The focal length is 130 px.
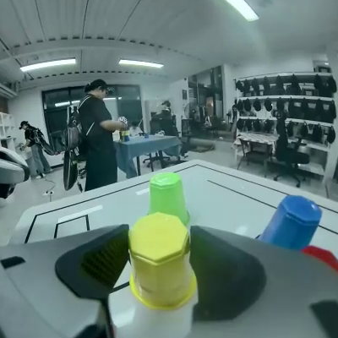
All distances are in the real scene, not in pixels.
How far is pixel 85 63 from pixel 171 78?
11.018 ft

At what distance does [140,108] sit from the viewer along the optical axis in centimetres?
474.8

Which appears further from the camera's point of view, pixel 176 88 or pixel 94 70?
pixel 176 88

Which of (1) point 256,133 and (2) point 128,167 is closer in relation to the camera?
(2) point 128,167

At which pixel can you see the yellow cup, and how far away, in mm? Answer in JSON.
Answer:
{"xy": [160, 260], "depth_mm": 75}

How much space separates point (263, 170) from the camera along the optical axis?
2.247 m

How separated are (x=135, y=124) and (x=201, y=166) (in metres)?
4.678

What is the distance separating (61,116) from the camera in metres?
3.229

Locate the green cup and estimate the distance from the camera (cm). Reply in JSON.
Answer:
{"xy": [170, 195], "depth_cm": 17.1}

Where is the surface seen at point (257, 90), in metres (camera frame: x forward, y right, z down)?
(2.099, 1.851, -1.590)

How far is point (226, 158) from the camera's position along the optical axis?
3.066 m

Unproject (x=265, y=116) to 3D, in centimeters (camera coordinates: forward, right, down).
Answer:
(214.5, 195.7, -104.7)

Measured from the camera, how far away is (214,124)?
425.5cm

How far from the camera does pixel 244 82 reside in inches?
85.43

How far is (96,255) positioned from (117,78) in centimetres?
538.1

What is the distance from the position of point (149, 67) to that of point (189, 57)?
54.57 inches

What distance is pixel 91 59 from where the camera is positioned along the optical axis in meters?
2.348

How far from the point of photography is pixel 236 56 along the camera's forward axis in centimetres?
258.4

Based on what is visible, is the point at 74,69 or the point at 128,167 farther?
the point at 74,69
